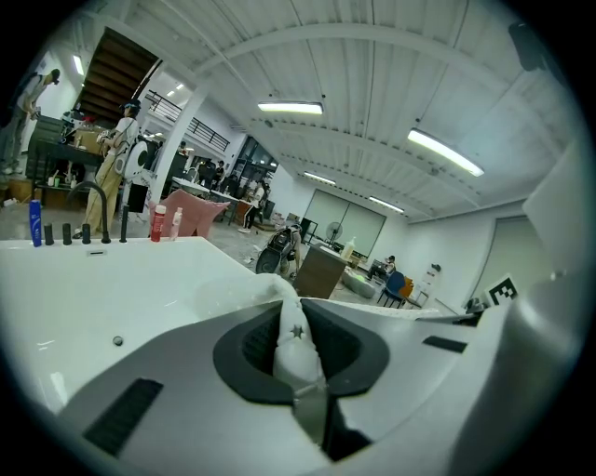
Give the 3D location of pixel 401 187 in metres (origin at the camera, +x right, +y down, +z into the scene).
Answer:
(2.932, -1.275, 3.254)

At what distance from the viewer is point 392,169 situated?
108.15 inches

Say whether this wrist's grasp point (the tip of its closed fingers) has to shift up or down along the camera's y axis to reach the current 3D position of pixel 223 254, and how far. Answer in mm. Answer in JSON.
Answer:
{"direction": "down", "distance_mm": 95}

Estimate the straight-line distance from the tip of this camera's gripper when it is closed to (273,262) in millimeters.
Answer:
1928

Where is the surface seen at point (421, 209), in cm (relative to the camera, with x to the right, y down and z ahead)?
(385.0, -72.4, 344.1)

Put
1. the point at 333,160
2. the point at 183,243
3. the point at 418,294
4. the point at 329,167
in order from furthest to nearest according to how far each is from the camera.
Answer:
the point at 329,167 → the point at 333,160 → the point at 418,294 → the point at 183,243

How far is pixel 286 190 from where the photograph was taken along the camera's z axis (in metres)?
5.285

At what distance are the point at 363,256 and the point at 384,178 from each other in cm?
275.5

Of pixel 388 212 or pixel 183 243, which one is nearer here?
pixel 183 243

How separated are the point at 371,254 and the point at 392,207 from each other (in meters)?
1.853

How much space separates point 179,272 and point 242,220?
159.17 inches

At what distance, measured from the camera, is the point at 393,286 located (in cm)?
255.4

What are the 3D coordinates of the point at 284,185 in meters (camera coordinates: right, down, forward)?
(-0.456, -1.871, 5.313)

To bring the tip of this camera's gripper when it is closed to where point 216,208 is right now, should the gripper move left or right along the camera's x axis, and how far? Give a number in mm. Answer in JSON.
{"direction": "left", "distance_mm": 774}

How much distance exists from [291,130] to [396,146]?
2144mm

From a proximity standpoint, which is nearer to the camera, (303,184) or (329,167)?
(329,167)

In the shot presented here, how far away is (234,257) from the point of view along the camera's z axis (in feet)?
7.077

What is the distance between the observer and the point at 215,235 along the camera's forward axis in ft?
8.707

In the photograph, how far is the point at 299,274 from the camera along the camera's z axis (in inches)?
64.20

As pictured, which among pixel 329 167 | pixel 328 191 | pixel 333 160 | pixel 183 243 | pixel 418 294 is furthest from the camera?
pixel 328 191

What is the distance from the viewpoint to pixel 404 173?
260.0 centimetres

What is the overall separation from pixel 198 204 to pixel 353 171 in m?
4.140

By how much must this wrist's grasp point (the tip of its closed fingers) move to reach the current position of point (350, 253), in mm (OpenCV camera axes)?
(637, 187, 1480)

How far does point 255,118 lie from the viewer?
2.877m

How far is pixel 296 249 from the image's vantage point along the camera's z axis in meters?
2.188

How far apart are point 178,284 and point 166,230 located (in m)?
0.499

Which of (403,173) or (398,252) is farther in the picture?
(398,252)
